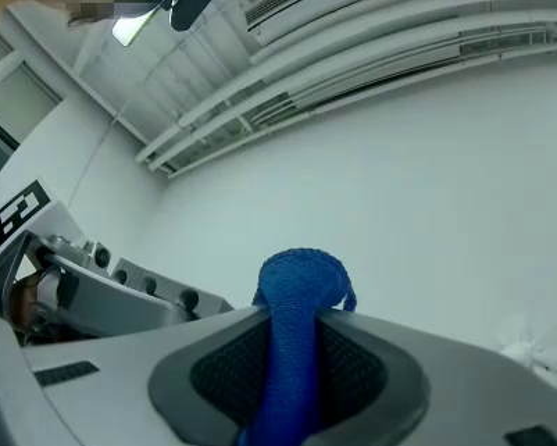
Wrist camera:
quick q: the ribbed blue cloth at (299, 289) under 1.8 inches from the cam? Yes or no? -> no
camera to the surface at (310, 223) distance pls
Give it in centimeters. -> roughly 101.4 centimeters
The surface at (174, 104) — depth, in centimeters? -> roughly 187.6 centimeters
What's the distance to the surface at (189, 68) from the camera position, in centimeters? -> roughly 152.4 centimeters
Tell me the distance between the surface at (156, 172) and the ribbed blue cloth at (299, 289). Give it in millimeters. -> roughly 2825 millimeters
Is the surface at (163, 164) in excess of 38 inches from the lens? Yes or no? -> yes
